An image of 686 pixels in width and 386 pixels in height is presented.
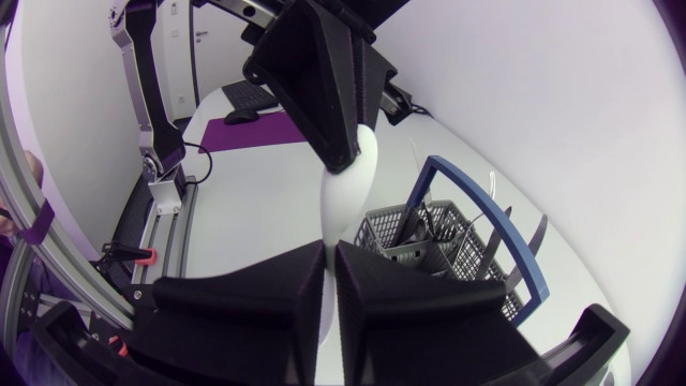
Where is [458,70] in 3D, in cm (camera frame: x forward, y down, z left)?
(78.9, -43.0, -48.7)

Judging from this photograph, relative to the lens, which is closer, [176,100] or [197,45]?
[197,45]

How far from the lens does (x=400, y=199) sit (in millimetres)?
528

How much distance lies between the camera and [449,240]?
0.303 meters

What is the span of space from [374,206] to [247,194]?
10.77 inches

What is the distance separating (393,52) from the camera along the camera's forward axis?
117.8 cm

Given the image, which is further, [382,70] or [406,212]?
[406,212]

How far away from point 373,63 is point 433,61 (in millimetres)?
1010

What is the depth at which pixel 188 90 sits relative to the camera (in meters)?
2.345

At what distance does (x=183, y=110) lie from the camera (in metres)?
2.463

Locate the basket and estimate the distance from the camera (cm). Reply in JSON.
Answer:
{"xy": [430, 231], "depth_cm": 30.9}

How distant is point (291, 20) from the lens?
95 mm

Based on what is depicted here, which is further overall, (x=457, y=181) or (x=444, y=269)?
(x=444, y=269)

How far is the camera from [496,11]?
52.5cm

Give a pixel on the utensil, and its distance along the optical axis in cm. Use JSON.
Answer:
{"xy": [345, 199], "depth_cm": 7.8}

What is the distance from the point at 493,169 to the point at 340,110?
0.805 m

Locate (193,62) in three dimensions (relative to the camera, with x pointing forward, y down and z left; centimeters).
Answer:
(218.0, -132.6, 156.8)

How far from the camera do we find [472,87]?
2.439 ft

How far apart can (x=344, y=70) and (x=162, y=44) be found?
2988 millimetres
